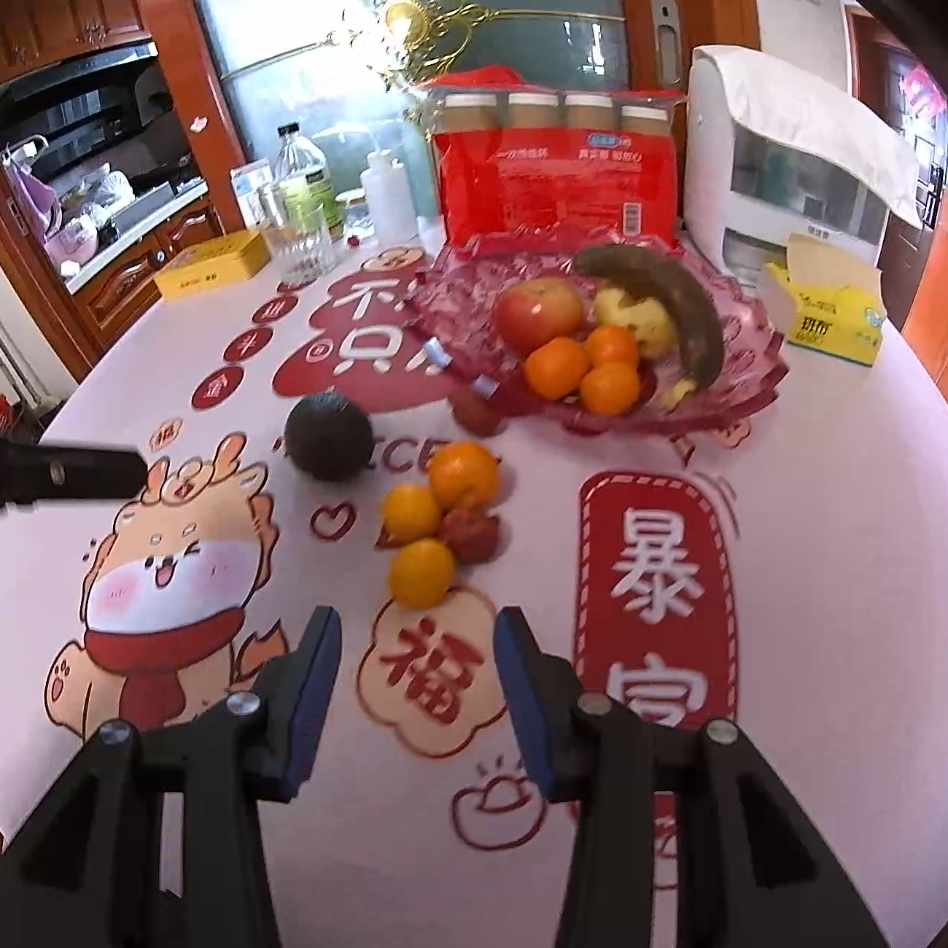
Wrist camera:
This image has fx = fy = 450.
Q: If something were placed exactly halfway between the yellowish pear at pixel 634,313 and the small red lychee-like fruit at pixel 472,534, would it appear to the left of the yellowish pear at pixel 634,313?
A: yes
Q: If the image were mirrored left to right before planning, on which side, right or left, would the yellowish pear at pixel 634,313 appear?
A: left
